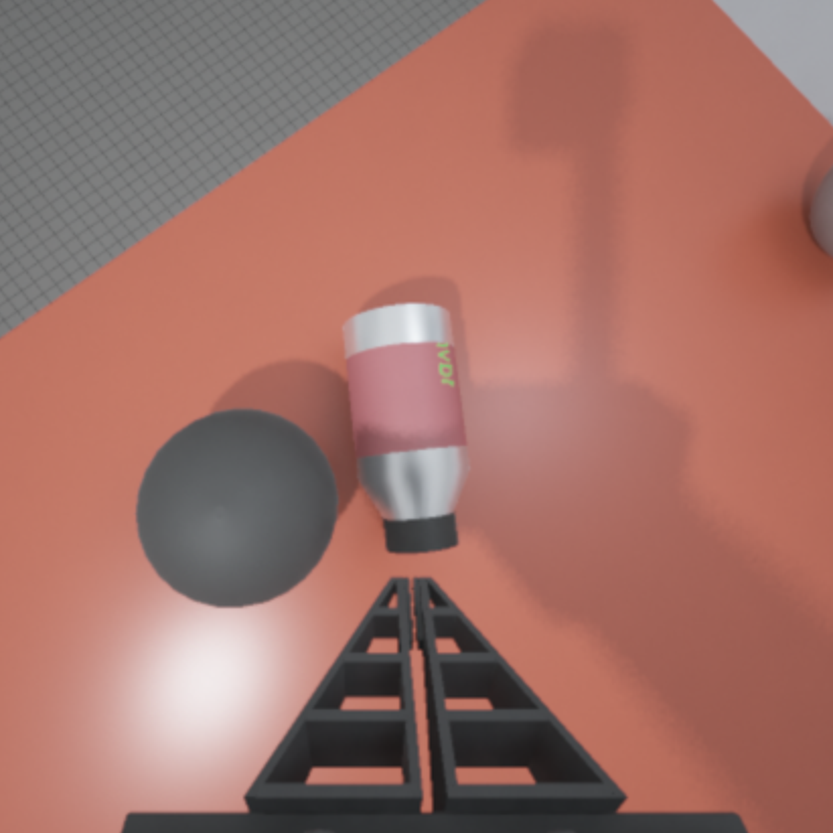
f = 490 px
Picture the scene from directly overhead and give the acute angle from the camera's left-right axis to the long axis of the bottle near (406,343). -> 83 deg.
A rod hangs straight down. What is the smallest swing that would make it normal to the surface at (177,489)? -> 26 deg.
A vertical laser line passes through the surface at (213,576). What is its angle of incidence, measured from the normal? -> 35 deg.
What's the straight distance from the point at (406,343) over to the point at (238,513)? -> 0.087 m.
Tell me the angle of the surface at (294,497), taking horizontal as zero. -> 38 deg.
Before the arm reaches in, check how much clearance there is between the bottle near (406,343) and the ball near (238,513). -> 0.011 m.
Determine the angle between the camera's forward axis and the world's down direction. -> 11 deg.
